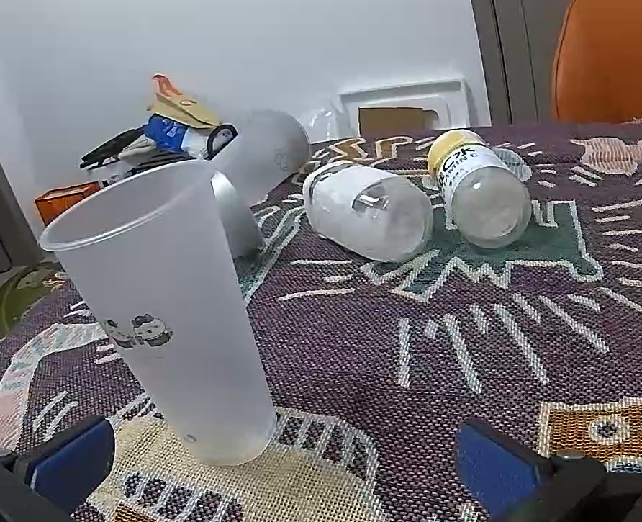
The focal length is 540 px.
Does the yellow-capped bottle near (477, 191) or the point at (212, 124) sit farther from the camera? The point at (212, 124) is the more distant one.
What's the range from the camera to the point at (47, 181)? The point at (47, 181) sits about 254.9 centimeters away.
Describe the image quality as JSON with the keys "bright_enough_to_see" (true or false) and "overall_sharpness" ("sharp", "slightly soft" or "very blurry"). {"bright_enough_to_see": true, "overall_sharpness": "slightly soft"}
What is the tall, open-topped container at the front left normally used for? It is normally used for holding drinks.
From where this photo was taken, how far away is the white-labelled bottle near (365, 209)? 39.0 centimeters from the camera.
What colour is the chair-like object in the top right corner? It is orange-brown.
